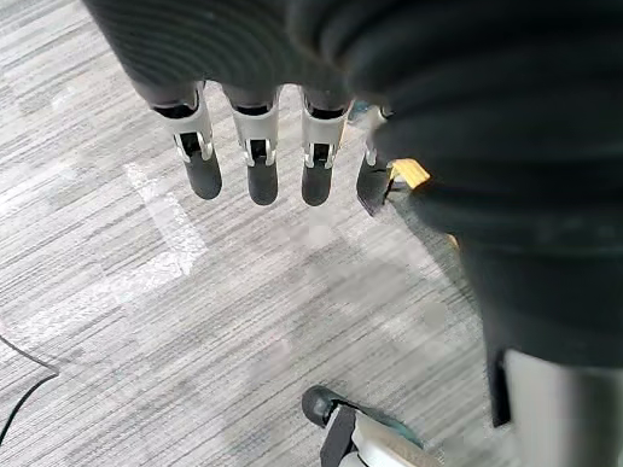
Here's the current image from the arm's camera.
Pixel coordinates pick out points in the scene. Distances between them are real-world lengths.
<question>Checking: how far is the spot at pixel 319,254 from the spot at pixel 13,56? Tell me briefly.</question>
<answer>Close to 33.5 inches.</answer>
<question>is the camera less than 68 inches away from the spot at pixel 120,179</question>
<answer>yes</answer>
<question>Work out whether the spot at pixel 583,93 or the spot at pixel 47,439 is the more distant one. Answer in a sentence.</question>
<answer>That would be the spot at pixel 47,439.</answer>
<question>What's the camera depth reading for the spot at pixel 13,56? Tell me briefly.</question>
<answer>Roughly 33.2 inches from the viewpoint.</answer>
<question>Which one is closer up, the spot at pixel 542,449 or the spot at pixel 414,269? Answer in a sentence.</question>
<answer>The spot at pixel 542,449 is nearer the lens.</answer>
